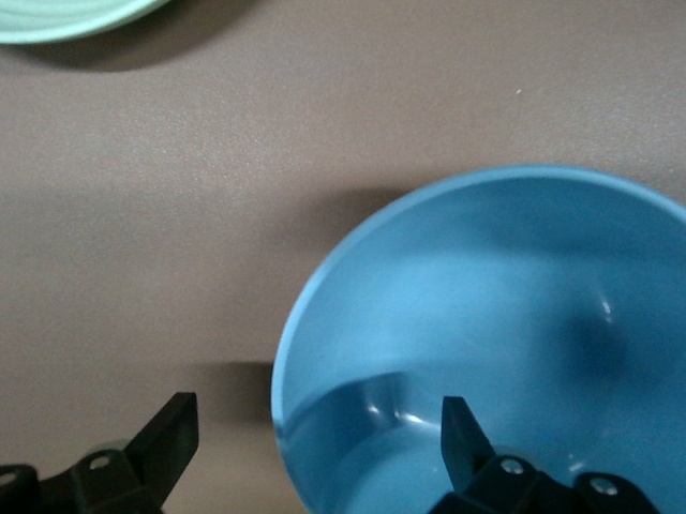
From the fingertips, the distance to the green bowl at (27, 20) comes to 176 millimeters.
